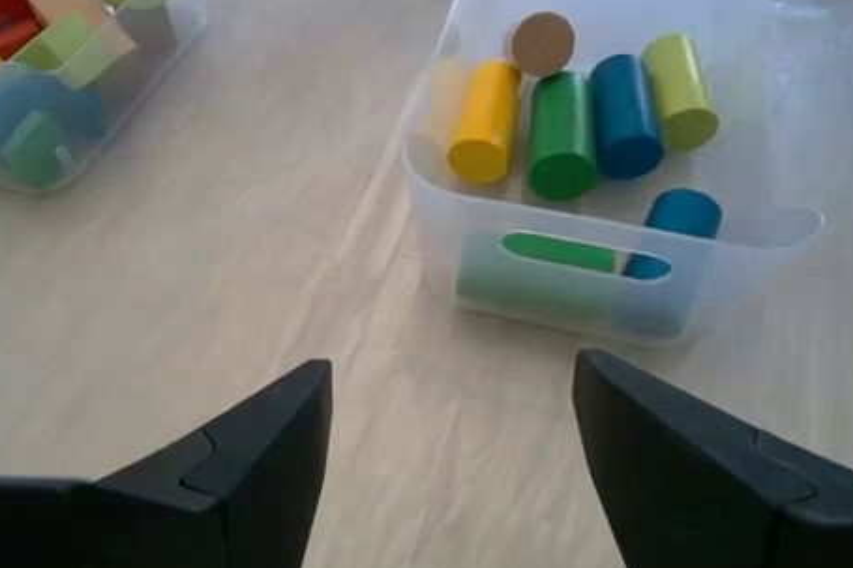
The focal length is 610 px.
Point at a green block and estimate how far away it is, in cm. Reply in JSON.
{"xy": [36, 152], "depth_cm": 30.3}
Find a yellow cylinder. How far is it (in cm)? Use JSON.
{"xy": [480, 147], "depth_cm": 28.4}
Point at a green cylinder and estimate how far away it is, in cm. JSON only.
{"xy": [561, 130], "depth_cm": 27.9}
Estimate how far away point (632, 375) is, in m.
0.094
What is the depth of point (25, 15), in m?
0.340
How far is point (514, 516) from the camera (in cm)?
22.0
